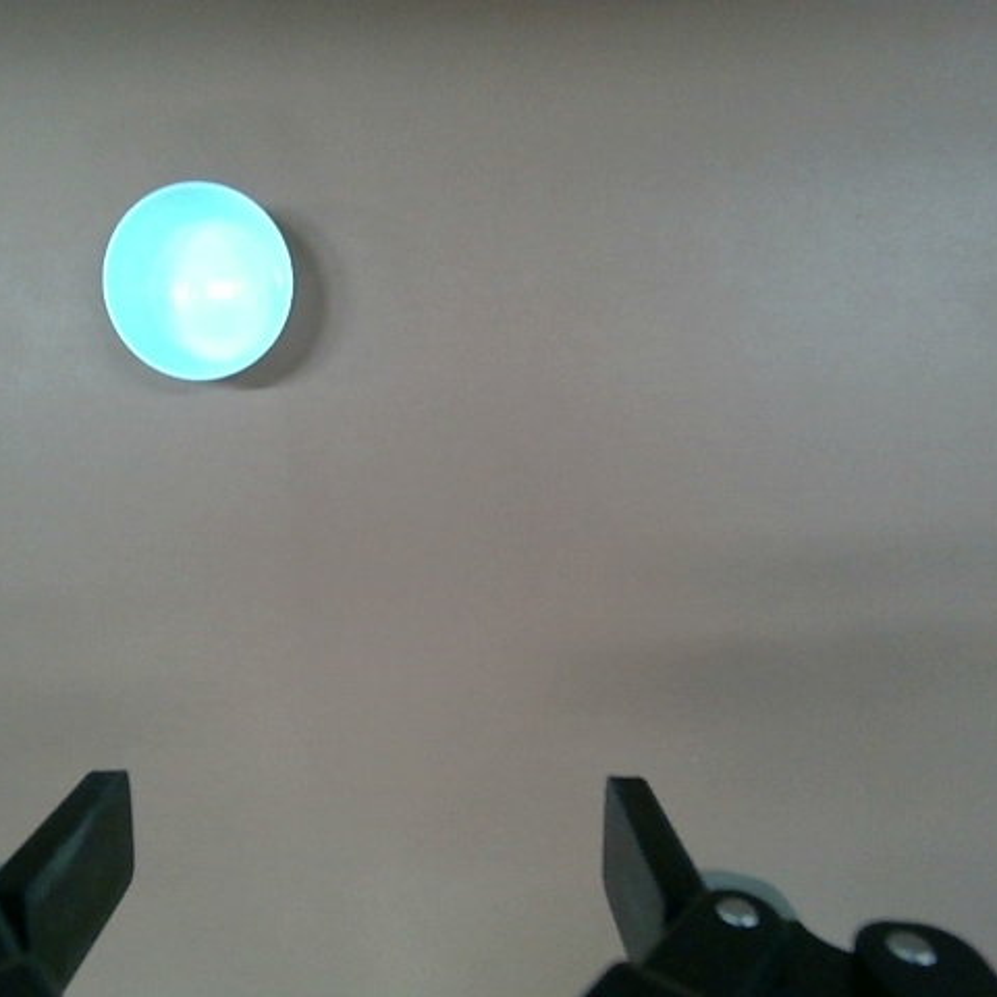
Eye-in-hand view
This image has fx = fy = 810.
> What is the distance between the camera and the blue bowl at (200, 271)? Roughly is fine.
around 53 cm
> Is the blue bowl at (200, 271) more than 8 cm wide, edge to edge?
yes
